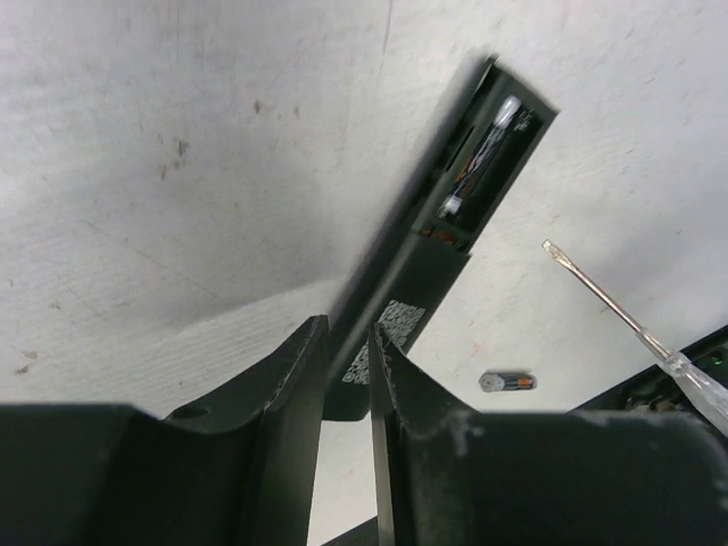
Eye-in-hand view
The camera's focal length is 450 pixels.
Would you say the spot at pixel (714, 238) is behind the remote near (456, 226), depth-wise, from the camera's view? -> yes
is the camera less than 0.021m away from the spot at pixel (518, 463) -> no
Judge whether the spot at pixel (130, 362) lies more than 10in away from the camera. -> no
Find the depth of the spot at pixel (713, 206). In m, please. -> The camera is 0.267m from the spot at pixel (713, 206).
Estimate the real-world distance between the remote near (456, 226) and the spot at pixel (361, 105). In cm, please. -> Approximately 5.6cm.
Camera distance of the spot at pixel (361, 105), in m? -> Around 0.137m.
